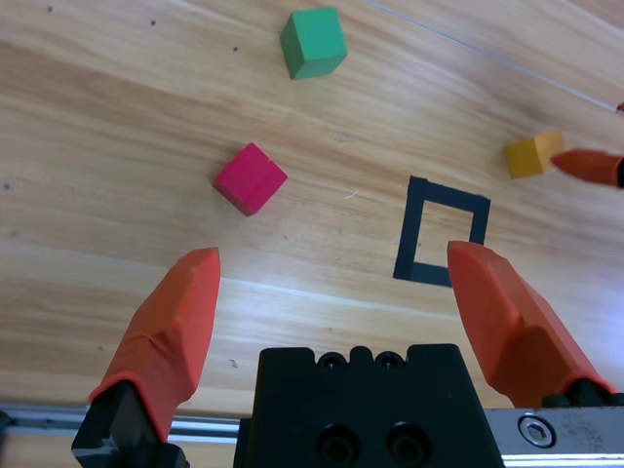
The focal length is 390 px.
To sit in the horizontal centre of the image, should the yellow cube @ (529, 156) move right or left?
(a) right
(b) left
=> b
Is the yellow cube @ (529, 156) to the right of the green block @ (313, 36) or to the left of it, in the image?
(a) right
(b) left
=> a
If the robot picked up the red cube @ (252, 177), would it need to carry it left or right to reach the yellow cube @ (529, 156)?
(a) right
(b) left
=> a
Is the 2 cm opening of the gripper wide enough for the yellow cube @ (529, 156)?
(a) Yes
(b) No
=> b
